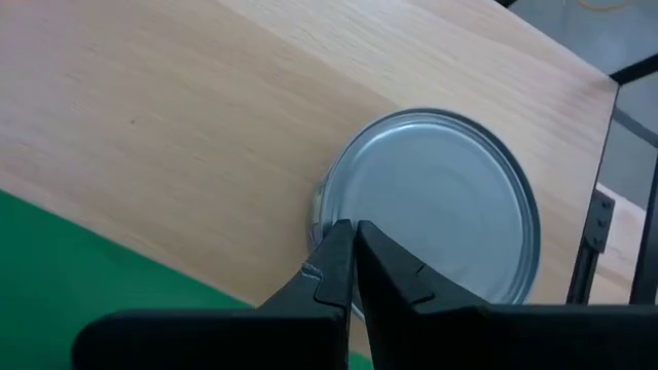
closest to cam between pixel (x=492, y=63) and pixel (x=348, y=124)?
Pixel (x=348, y=124).

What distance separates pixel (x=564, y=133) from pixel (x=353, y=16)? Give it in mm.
About 131 millimetres.

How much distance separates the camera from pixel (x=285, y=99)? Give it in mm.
About 146 millimetres.

